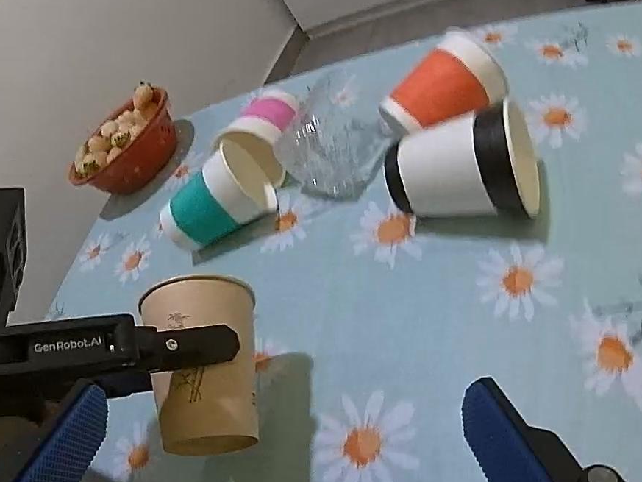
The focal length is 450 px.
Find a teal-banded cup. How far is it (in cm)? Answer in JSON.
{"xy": [232, 193], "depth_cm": 37.0}
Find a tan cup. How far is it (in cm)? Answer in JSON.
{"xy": [207, 405], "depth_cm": 20.9}
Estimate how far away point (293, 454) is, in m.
0.261
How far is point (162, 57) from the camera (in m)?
1.100
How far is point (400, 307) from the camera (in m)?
0.283
